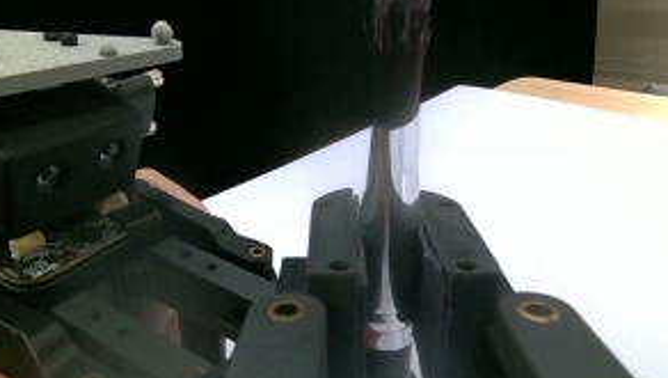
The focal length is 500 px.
The picture puts point [463, 69] at a depth of 156 cm.
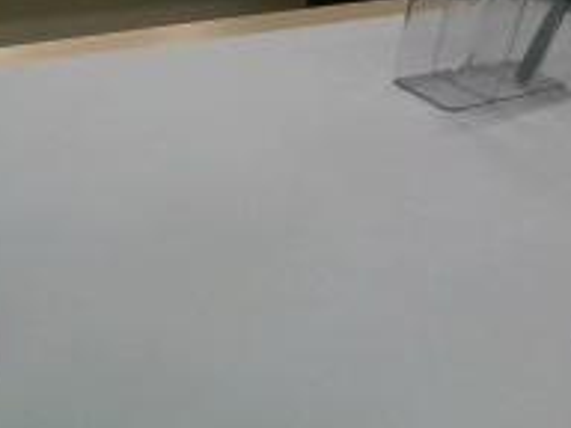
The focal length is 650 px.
The picture puts point [96, 144] at a depth of 34 cm.
